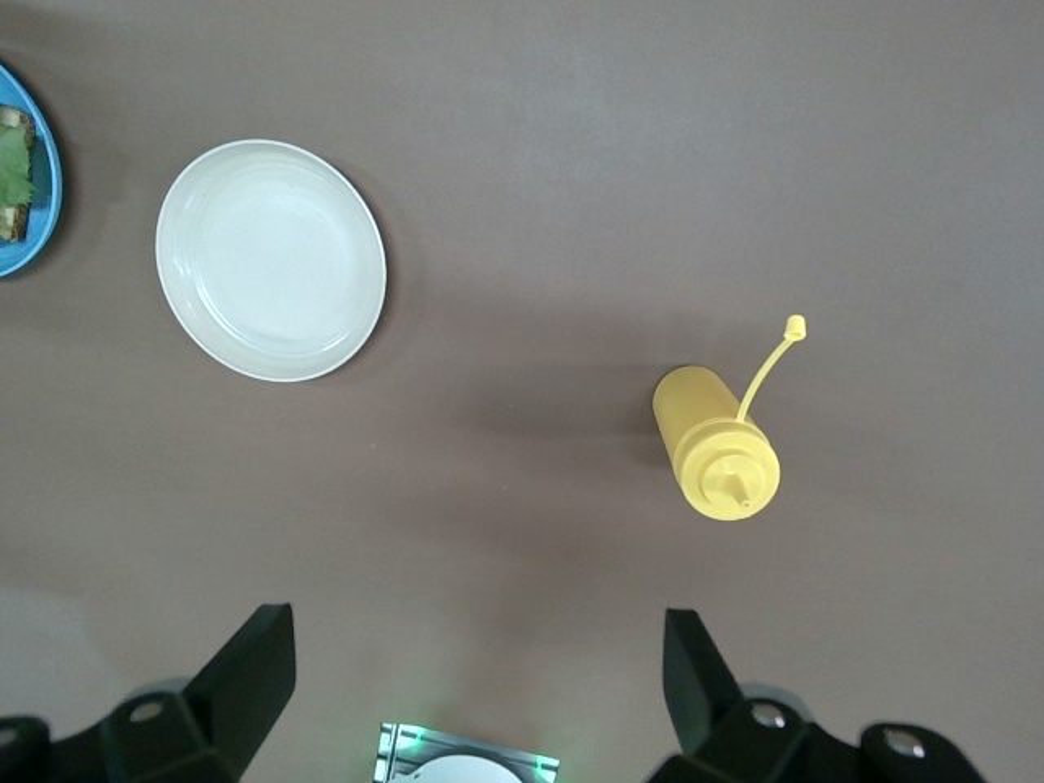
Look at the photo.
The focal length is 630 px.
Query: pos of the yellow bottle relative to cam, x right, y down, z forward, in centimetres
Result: (12.2, 3.9, 38.9)
